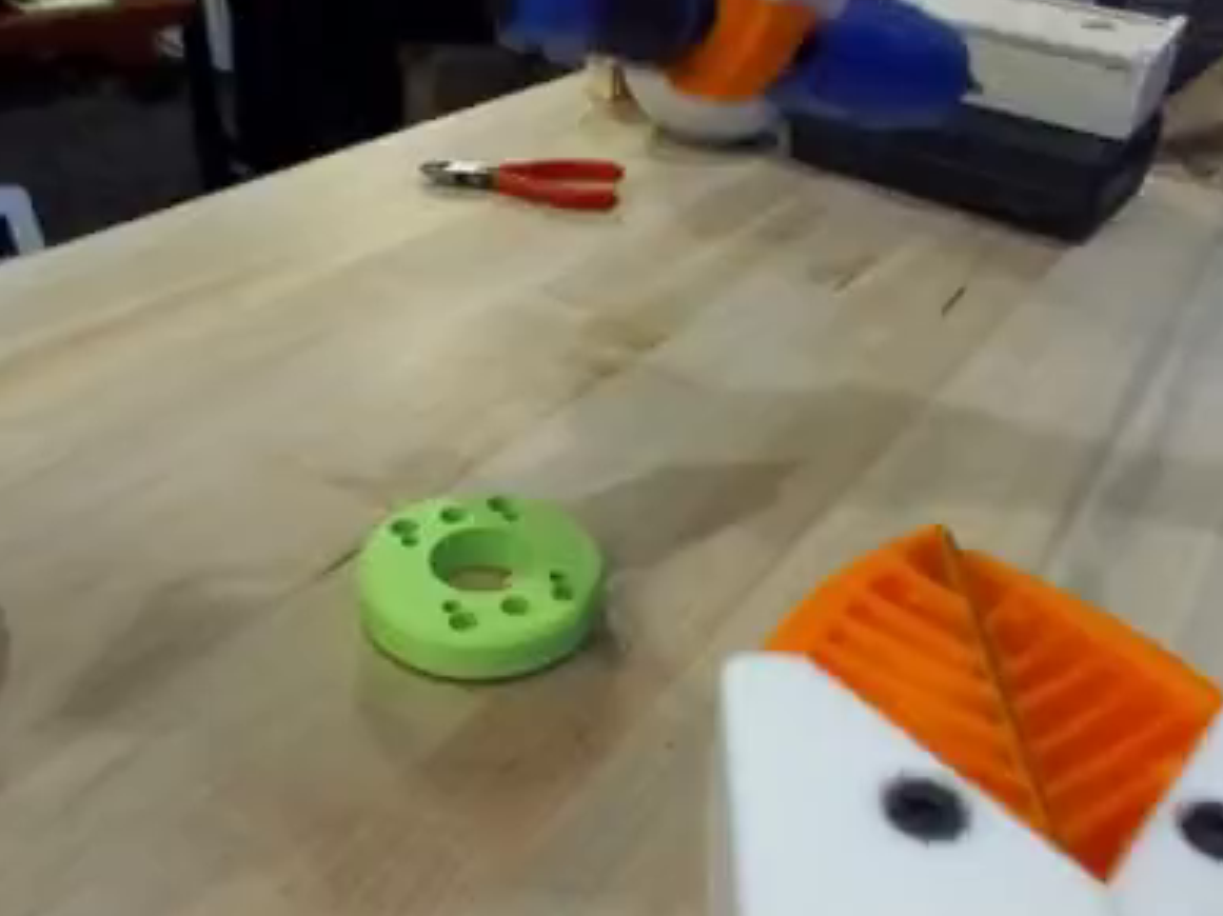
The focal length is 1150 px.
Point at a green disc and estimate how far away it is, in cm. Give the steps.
Pixel: (481, 570)
Edge pixels: (361, 587), (598, 587)
Apparent span = 598 - 361 = 237 px
Actual span ≈ 8.3 cm
Distance from the camera = focal length * actual span / apparent span = 1150 * 8.3 / 237 = 40.3 cm
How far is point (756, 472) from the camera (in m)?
0.52
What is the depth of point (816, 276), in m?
0.69
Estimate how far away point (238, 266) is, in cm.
64.0
